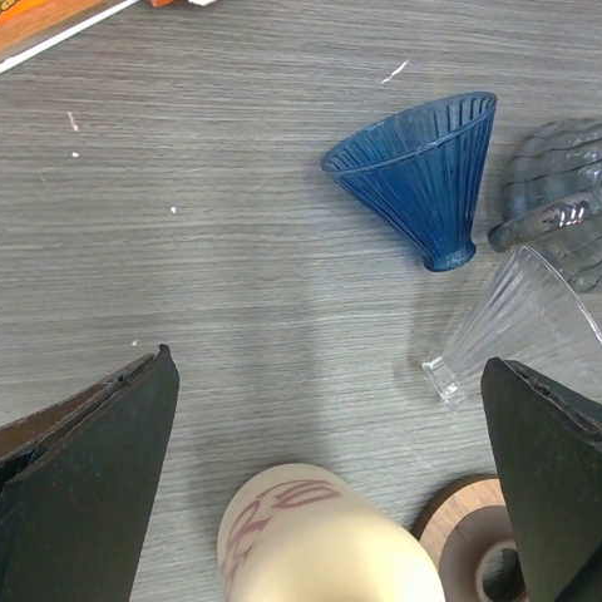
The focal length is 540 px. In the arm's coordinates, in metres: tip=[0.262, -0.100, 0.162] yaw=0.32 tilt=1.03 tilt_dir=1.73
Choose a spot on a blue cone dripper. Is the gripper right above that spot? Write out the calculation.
Blue cone dripper: pixel (408, 163)
Going straight down, the gripper lands at: (260, 373)
Gap right in the picture ≈ 0.057 m
Gap up in the picture ≈ 0.098 m
Picture right, in the arm's axes = (cos(yaw), sin(yaw)) = (cos(0.32), sin(0.32)) = (0.949, 0.315)
Picture up, in the arm's axes = (-sin(yaw), cos(yaw)) = (-0.315, 0.949)
Move = gap right * picture right + gap up * picture up = 0.057 * (0.949, 0.315) + 0.098 * (-0.315, 0.949) = (0.023, 0.111) m
New position = tip + move = (0.262, -0.100) + (0.023, 0.111) = (0.285, 0.011) m
Distance to move = sqrt(0.023^2 + 0.111^2) = 0.113 m
Lined up (within 0.02 m)? 0.113 >= 0.02, so no
